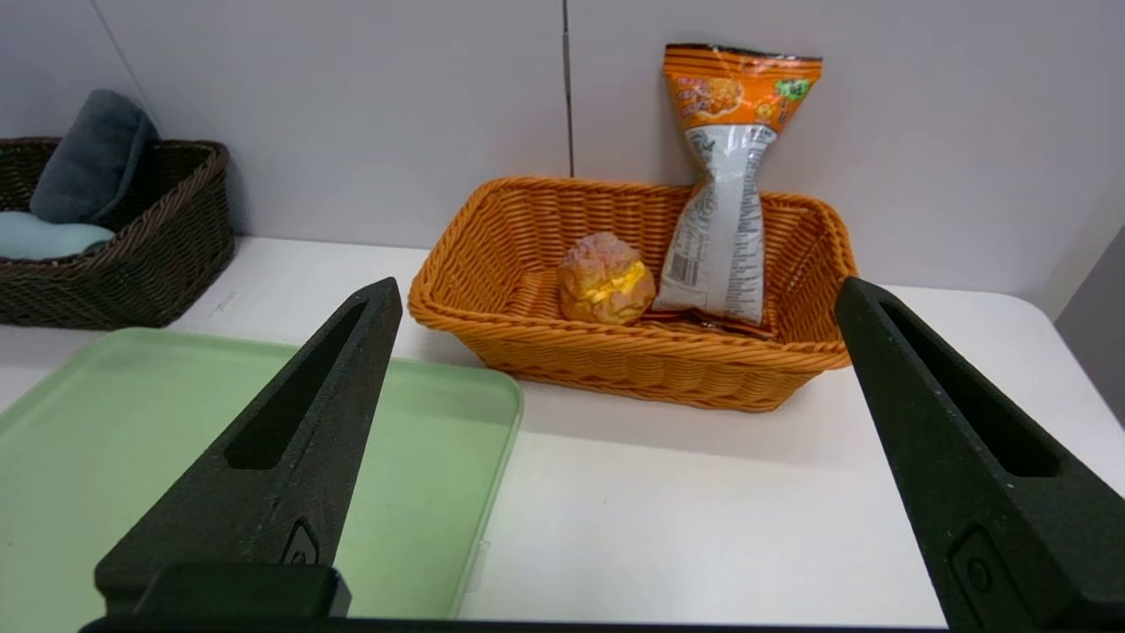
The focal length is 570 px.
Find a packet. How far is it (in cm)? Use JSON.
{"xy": [740, 89], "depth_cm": 39.0}
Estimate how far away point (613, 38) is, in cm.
41.4
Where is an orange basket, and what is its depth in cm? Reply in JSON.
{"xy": [681, 361], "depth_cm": 35.6}
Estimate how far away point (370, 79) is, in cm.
47.3
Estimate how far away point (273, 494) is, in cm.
6.7
